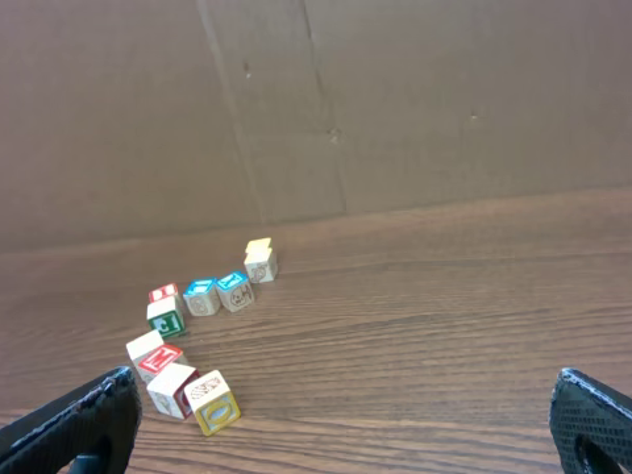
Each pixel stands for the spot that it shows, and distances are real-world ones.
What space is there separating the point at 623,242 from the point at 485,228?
0.479 feet

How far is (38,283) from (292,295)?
460 mm

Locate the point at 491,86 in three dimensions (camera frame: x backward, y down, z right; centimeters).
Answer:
(-51.9, -18.9, 22.1)

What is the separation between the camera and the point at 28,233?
0.88 m

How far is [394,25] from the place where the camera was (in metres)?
0.52

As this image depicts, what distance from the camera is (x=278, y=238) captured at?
0.63 meters

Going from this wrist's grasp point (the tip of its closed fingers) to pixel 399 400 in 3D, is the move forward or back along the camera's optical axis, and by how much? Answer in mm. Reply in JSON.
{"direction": "forward", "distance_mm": 223}

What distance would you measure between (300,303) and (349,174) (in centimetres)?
23.5

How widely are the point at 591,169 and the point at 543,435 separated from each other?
0.41 meters

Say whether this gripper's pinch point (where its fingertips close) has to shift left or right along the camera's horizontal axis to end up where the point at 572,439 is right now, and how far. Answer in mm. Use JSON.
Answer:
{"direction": "right", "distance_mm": 46}

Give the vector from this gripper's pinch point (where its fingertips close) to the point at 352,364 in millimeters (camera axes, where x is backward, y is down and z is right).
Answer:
(-269, 74, 26)

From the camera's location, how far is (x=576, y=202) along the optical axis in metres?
0.52

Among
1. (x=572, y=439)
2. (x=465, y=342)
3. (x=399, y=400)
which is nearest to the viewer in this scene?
(x=572, y=439)

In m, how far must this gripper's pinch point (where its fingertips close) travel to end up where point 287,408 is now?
0.27

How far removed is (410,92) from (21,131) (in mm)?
659

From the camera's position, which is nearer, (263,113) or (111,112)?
(263,113)

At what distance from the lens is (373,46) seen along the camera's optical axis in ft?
1.76

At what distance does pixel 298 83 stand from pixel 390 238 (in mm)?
245

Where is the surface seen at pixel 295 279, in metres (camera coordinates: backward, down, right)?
(-0.513, 0.051, -0.023)

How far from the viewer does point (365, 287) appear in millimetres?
463

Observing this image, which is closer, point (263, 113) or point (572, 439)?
point (572, 439)

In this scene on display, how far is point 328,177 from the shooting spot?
2.076 feet

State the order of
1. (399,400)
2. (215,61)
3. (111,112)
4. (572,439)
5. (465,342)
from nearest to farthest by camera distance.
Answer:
(572,439) < (399,400) < (465,342) < (215,61) < (111,112)

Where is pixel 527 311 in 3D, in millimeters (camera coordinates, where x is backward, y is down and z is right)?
(-368, 66, 188)

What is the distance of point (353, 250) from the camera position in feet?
1.78

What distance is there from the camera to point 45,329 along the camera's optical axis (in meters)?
0.55
